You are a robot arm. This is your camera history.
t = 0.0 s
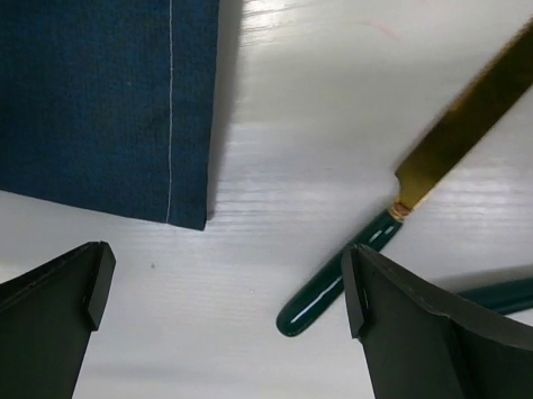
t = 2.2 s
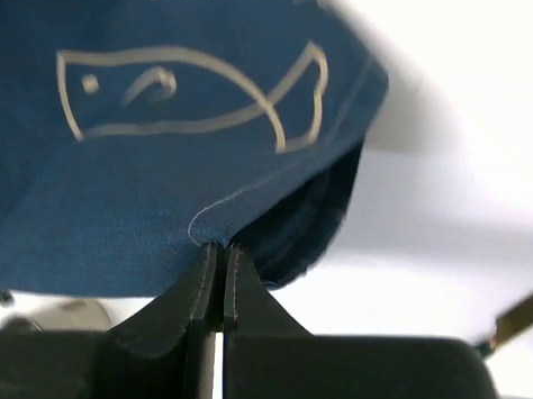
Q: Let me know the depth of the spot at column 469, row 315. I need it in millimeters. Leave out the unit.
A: 321
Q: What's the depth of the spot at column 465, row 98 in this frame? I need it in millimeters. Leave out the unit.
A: 313
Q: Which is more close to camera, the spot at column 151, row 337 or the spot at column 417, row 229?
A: spot at column 151, row 337
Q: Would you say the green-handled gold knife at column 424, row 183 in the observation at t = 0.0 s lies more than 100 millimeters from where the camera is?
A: yes
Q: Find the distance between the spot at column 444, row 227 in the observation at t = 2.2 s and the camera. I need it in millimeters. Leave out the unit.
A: 324
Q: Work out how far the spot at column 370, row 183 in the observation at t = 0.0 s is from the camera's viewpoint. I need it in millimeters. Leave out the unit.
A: 183
